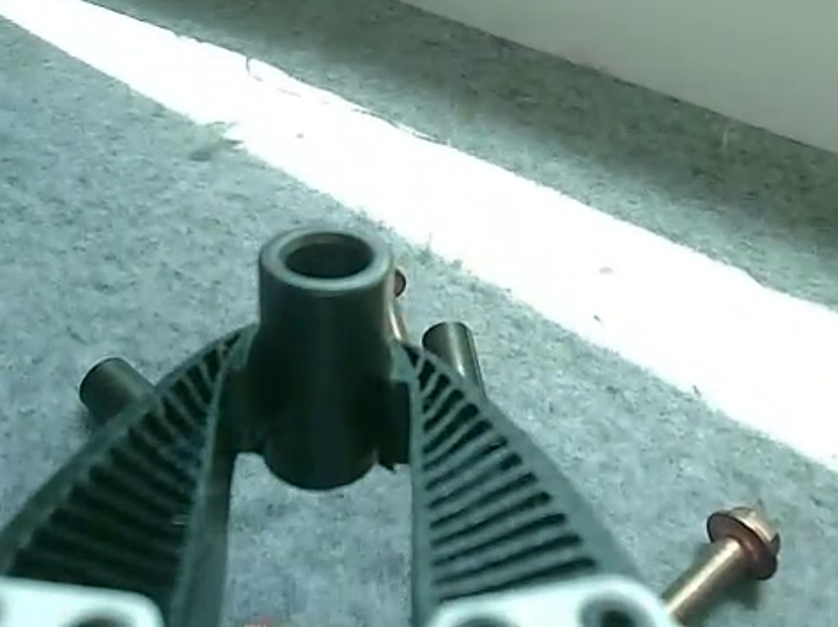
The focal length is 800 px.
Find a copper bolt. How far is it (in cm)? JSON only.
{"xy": [743, 548], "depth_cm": 22.3}
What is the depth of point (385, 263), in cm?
11.2
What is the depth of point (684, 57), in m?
0.45
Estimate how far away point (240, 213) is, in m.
0.34
